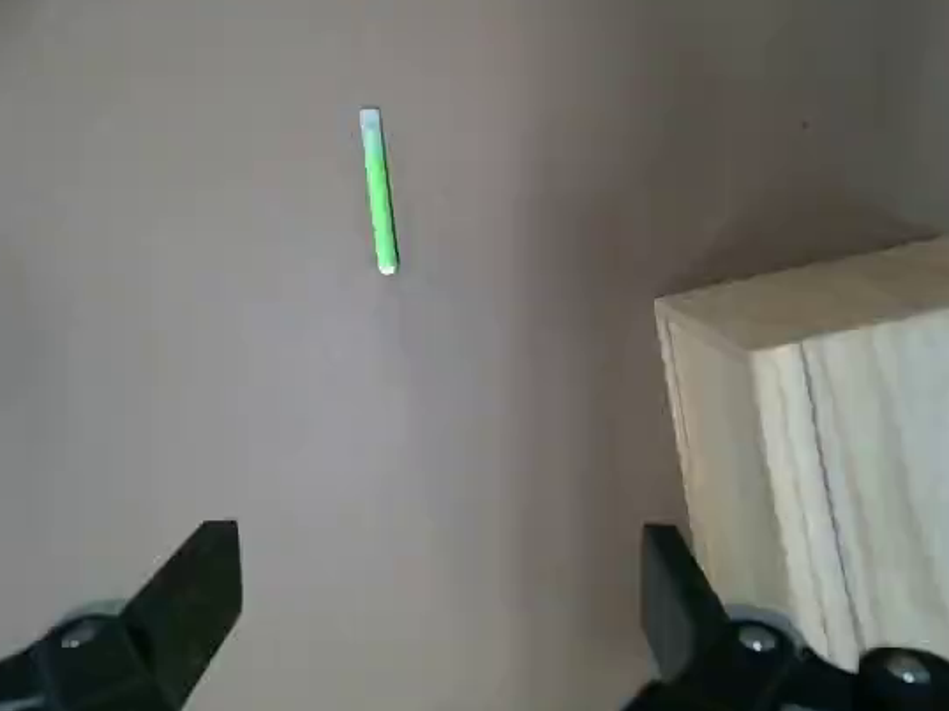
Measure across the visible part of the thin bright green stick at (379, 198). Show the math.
Physical size ≈ 13.5 cm
Opposite edges: (368, 108), (389, 274)
Size in the image = √((389 − 368)² + (274 − 108)²) = 167 px
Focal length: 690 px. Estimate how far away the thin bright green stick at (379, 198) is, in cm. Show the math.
Depth = focal length × physical size / size in the image = 690 × 13.5 / 167 = 55.8 cm
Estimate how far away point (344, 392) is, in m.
0.584
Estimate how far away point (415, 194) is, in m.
0.561
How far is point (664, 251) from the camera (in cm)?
56.9
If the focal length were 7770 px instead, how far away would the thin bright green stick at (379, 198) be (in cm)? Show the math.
Depth = focal length × physical size / size in the image = 7770 × 13.5 / 167 = 628.1 cm
